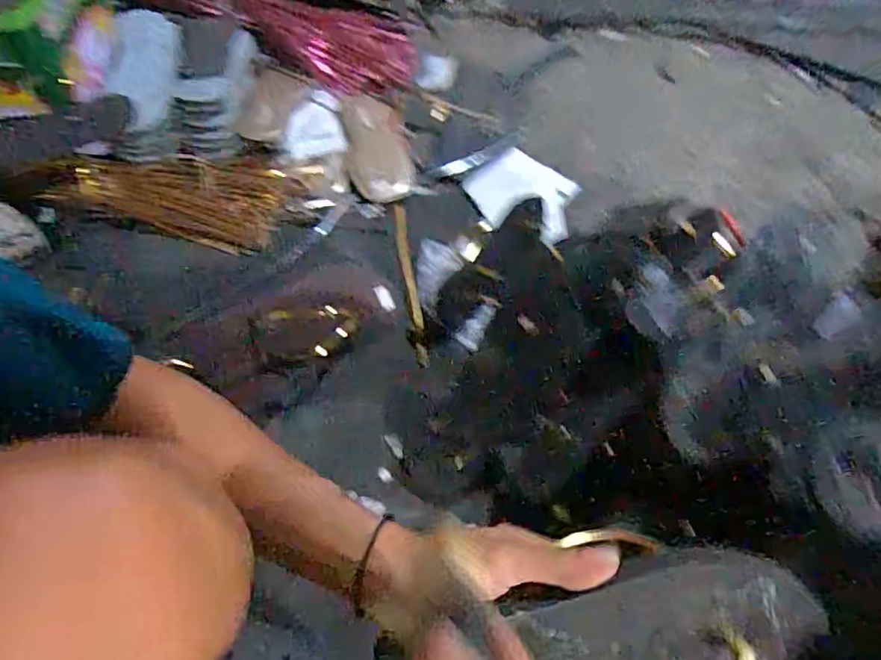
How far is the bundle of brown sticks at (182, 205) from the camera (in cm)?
76.6
